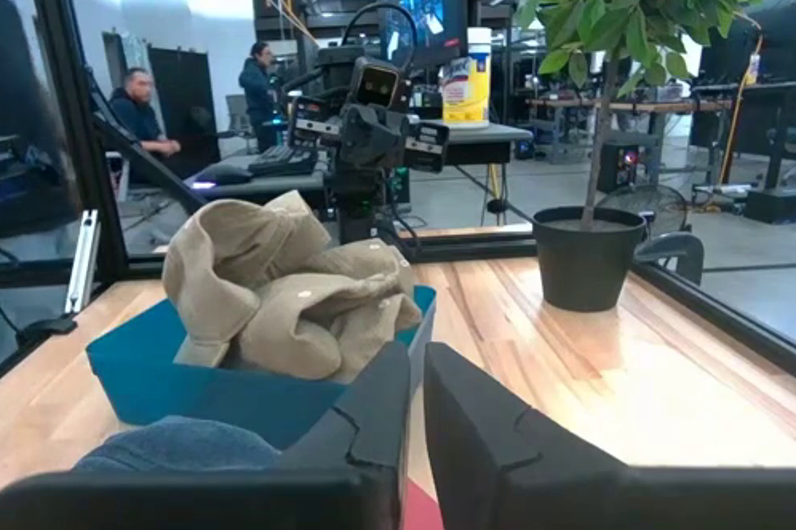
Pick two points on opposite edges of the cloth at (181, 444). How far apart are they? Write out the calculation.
Physical span ≈ 5.9 cm
Opposite edges: (103, 444), (267, 444)
Span in the image = 267 − 103 = 164 px
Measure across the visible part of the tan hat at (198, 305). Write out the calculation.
Physical span ≈ 7.5 cm
Opposite edges: (164, 263), (229, 345)
Span in the image = √((229 − 164)² + (345 − 263)²) = 105 px
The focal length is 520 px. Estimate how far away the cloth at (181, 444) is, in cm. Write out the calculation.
Distance = focal length × physical span / span in the image = 520 × 5.9 / 164 = 18.7 cm
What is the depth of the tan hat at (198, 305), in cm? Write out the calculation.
Distance = focal length × physical span / span in the image = 520 × 7.5 / 105 = 37.1 cm
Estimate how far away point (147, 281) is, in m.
0.765
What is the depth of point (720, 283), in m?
3.075
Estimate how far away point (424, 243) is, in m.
0.822
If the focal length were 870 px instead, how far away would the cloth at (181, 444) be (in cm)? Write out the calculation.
Distance = focal length × physical span / span in the image = 870 × 5.9 / 164 = 31.3 cm
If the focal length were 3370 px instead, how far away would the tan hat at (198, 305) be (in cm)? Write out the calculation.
Distance = focal length × physical span / span in the image = 3370 × 7.5 / 105 = 240.7 cm
